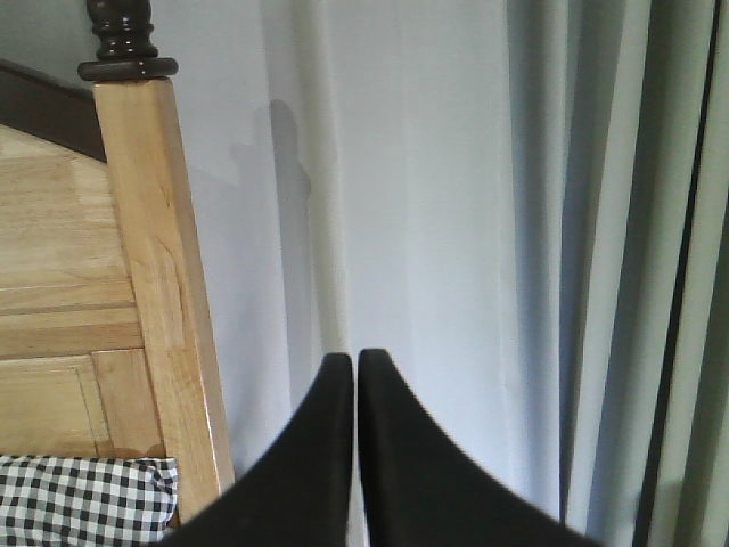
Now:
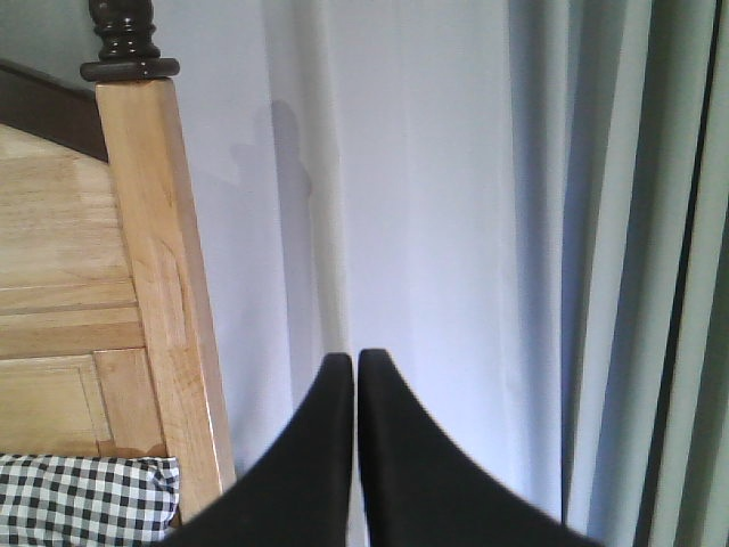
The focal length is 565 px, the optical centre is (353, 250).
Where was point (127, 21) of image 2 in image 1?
[124, 20]
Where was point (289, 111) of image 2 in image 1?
[288, 110]
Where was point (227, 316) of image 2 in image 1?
[226, 316]
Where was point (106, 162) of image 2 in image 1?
[104, 162]
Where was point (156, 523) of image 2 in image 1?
[154, 524]
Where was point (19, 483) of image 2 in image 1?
[17, 484]
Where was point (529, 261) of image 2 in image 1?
[528, 261]
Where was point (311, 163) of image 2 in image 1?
[310, 163]
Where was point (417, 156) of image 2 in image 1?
[416, 156]
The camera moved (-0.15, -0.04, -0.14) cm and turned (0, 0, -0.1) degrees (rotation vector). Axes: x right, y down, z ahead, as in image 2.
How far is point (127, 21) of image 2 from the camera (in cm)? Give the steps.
Same point in image 1: (124, 20)
Lens distortion: small
Without the rotation = (124, 20) rotated by (0, 0, 0.1) degrees = (124, 20)
Parallax in x = 124 − 127 = -3 px, too small to triangulate
Depth by eye ≈ 54.9 cm
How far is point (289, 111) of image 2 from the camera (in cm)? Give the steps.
Same point in image 1: (288, 110)
Lens distortion: small
Without the rotation = (288, 110) rotated by (0, 0, 0.1) degrees = (288, 110)
Parallax in x = 288 − 289 = -1 px, too small to triangulate
Depth by eye ≈ 71.9 cm
